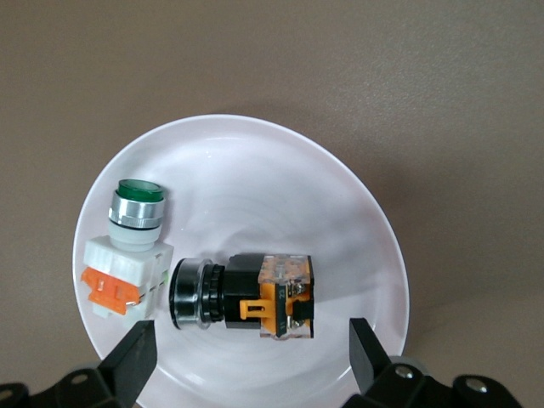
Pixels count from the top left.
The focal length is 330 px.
**Please tell me the depth of the green-capped switch at (128, 247) as seen from the camera. Answer in cm. Just the number.**
17.3

**is the unheld orange switch at (242, 295) more distant from the lens than the spot at (93, 249)
Return a boolean.**
false

**Please identify which of the spot at (122, 65) and the spot at (509, 316) is nearest the camera.**
spot at (509, 316)

**what is distance of the spot at (98, 377) to the camera
Answer in cm. Just the number.**
10.5

**How far away from the viewer does the spot at (147, 48) sit? Answer in cm. Just the number.**
18.1

**More than 10 cm between the camera and the spot at (437, 128)? Return a boolean.**
true

**How far off is the spot at (100, 177) from whoever took this picture? Answer in cm. Just the number.**
17.6

